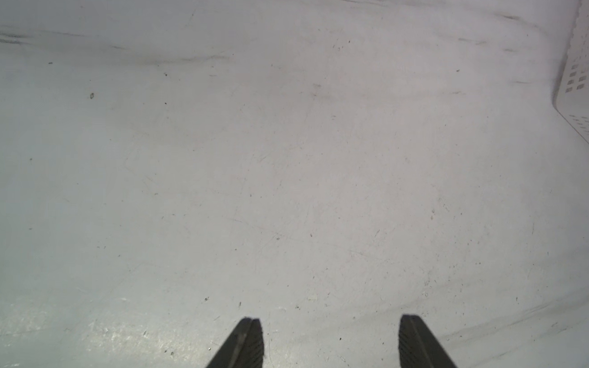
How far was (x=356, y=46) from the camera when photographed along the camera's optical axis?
9.83 inches

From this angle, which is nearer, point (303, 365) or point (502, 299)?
point (303, 365)

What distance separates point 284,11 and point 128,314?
224mm

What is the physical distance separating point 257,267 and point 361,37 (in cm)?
19.9

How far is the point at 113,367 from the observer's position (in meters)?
0.21

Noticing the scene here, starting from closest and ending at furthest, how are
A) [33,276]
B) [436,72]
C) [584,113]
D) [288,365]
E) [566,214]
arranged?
1. [33,276]
2. [288,365]
3. [436,72]
4. [584,113]
5. [566,214]

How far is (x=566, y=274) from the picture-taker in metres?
0.43

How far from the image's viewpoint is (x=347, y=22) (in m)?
0.24

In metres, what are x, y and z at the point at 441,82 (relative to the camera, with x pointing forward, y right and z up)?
(0.294, 0.152, 0.098)

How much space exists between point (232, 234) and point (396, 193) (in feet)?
0.52

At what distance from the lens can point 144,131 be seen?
0.648 feet

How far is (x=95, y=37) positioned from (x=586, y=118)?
49.4 cm

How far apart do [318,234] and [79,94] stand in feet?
0.62

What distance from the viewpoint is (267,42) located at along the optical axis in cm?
22.0

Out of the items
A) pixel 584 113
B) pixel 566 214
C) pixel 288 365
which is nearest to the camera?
pixel 288 365

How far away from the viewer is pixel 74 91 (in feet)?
0.59

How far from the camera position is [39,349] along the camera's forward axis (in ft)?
0.63

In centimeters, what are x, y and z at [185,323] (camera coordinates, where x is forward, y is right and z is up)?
(22.4, -7.4, -8.9)

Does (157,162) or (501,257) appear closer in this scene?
(157,162)

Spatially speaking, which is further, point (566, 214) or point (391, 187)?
point (566, 214)

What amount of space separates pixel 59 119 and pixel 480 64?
37.7 centimetres

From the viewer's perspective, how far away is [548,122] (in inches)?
14.61

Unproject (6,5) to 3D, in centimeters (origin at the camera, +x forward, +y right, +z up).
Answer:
(16.4, -15.3, 9.0)
